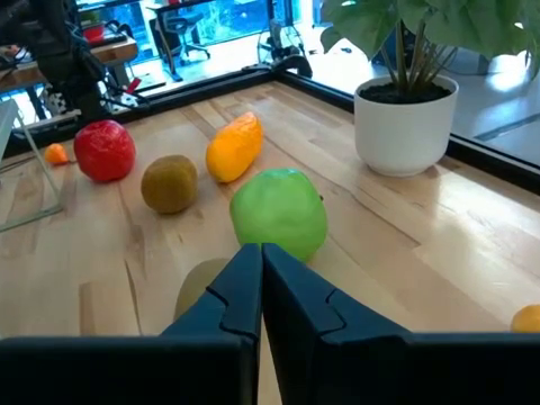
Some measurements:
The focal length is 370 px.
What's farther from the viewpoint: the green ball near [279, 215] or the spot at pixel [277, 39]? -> It would be the spot at pixel [277, 39].
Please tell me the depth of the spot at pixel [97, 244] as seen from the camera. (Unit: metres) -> Close to 0.358 metres.
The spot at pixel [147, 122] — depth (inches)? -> Roughly 25.5 inches.
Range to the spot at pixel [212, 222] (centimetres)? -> 37.0 centimetres from the camera.
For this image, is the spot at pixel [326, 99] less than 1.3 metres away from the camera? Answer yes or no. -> yes
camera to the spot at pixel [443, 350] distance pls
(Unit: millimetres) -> Somewhere near 37 millimetres.
